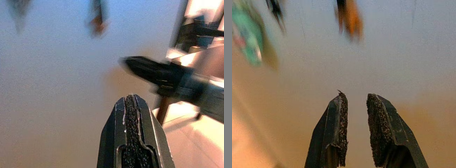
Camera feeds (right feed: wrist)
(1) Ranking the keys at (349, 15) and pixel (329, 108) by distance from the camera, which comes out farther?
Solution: The keys at (349, 15), it's more distant.
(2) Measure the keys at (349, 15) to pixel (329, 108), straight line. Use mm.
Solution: Roughly 97 millimeters.
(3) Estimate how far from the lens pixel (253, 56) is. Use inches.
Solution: Close to 10.0 inches.
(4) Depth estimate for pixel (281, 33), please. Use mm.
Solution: Roughly 207 millimeters.
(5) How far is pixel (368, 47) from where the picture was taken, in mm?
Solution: Close to 143 millimeters.
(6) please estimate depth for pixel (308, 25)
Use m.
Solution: That's 0.173 meters.
